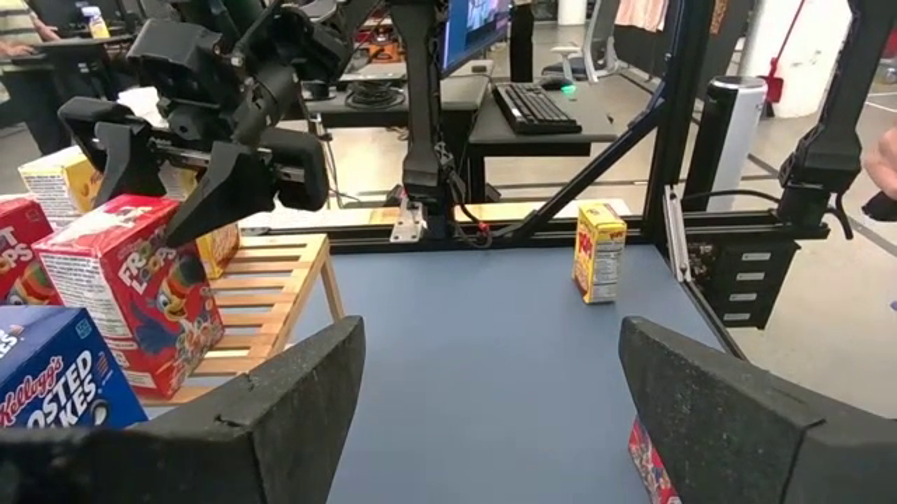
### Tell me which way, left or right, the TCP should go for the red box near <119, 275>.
Left

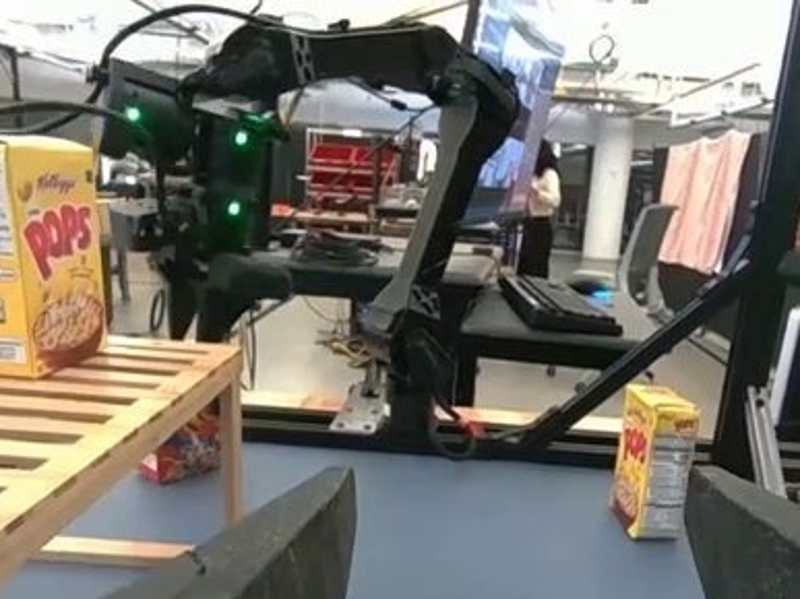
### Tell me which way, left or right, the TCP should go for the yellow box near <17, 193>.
Left

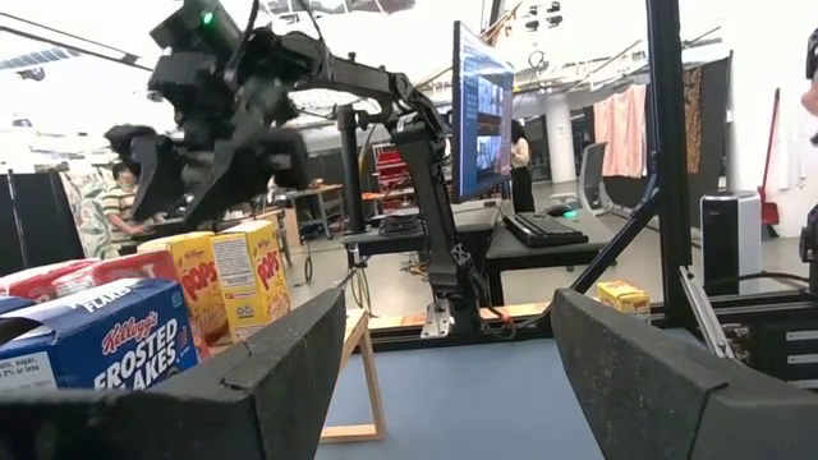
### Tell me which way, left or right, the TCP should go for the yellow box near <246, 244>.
Left

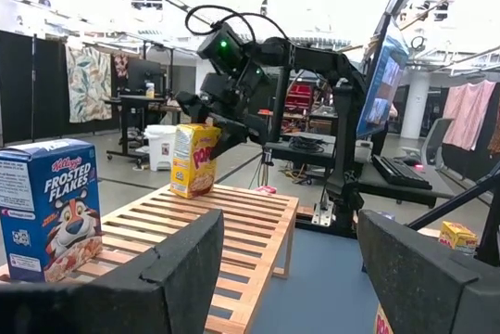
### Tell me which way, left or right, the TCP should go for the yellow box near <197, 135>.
Left

